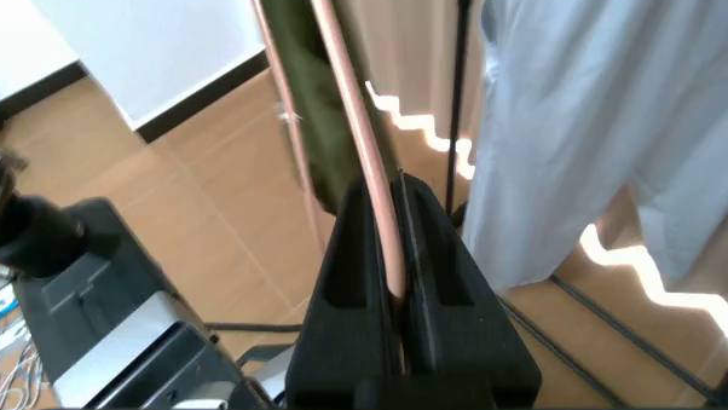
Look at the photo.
The depth of the surface at (283, 209) is 140 cm.
Of the pair the surface at (58, 76) and the surface at (109, 59), the one farther out is the surface at (58, 76).
Comparing the surface at (203, 294) with the surface at (676, 310), the nearer to the camera is the surface at (676, 310).
